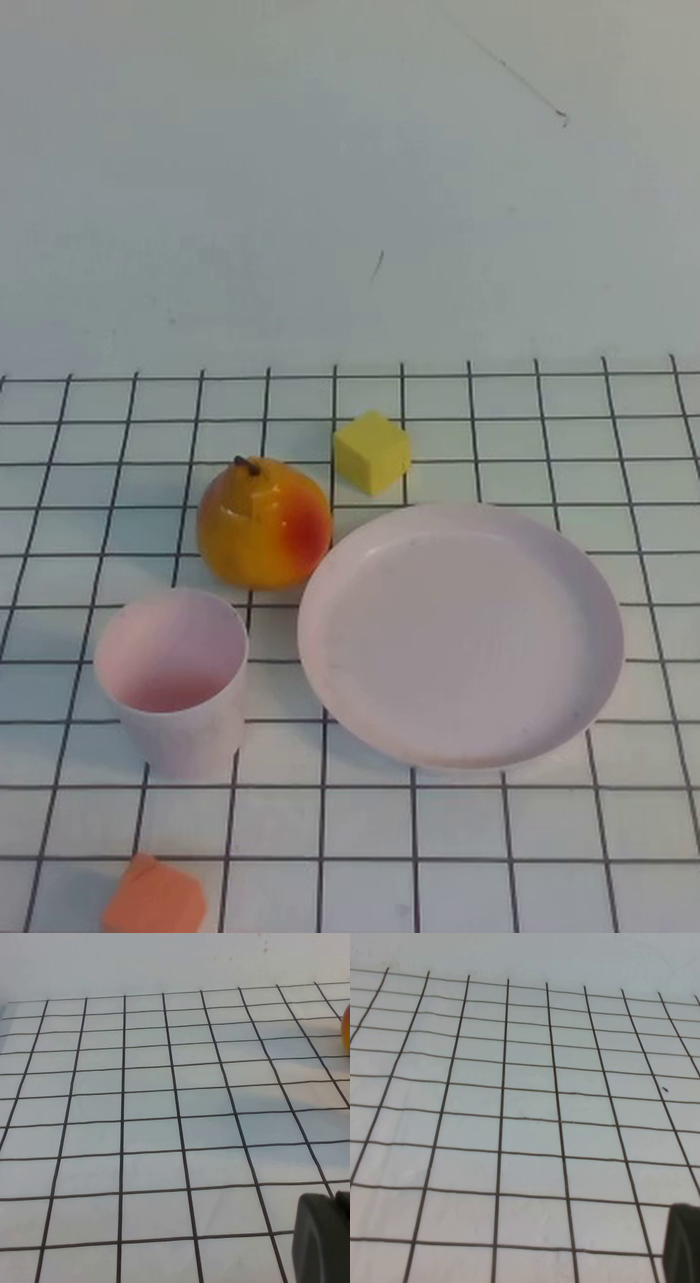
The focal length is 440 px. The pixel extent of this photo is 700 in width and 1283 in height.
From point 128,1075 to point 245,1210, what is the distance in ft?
0.596

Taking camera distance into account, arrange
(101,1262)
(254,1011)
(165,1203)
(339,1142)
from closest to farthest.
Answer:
(101,1262) → (165,1203) → (339,1142) → (254,1011)

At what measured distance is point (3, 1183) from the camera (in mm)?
317

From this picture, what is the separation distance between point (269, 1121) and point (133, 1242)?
156 mm

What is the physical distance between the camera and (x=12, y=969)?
1.701 ft

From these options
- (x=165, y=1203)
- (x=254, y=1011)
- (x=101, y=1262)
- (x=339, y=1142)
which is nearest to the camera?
(x=101, y=1262)

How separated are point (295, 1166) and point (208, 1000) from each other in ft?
0.893

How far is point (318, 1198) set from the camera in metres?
0.110

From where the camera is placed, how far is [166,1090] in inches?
15.82

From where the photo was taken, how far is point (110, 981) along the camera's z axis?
1.772 feet

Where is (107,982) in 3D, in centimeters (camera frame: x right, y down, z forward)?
(-8.3, -15.2, 54.1)

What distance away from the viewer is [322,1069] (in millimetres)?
425

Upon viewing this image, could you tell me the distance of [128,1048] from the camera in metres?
0.458

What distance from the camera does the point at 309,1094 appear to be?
0.397 meters

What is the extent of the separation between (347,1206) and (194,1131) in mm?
256

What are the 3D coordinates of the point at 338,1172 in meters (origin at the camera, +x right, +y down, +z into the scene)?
(0.118, 0.047, 0.325)

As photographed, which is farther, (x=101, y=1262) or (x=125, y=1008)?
(x=125, y=1008)

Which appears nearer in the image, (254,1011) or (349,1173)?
(349,1173)

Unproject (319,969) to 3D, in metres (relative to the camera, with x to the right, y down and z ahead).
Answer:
(0.179, -0.172, 0.561)

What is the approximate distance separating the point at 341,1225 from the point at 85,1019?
1.475 ft

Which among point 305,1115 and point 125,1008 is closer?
point 305,1115

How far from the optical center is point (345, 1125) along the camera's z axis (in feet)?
1.193

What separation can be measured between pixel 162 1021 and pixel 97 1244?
0.951 ft
